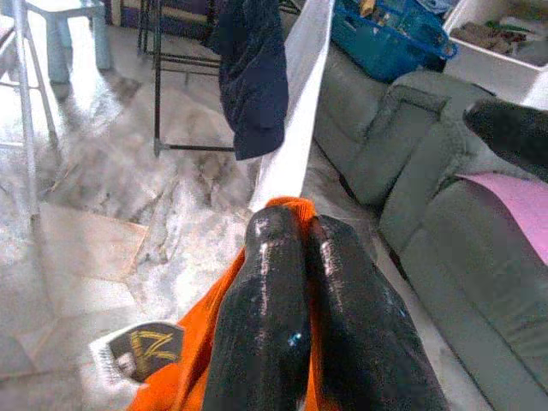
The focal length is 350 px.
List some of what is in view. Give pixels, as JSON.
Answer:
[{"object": "orange cloth", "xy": [201, 334]}]

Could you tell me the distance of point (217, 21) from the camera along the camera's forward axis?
73.4 centimetres

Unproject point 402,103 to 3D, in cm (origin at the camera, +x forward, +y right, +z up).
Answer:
(111.5, 40.6, 33.1)

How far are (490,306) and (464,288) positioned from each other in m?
0.073

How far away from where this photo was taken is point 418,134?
3.543 feet

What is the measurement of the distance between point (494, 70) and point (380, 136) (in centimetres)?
37.9

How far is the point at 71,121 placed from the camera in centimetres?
125.3

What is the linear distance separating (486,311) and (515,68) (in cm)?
68.9

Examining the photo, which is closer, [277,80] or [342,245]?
[342,245]

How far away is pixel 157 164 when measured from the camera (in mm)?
1218

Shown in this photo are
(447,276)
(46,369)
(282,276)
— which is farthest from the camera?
(447,276)

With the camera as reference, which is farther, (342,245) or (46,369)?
(46,369)

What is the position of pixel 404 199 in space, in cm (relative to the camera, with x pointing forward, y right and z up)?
(113.7, 41.9, 2.4)

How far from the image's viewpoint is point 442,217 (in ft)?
3.108

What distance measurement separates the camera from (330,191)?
1.396 m

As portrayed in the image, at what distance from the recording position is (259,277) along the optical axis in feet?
0.209

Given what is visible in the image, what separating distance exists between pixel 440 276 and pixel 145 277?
809mm

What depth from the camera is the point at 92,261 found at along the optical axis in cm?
90.5
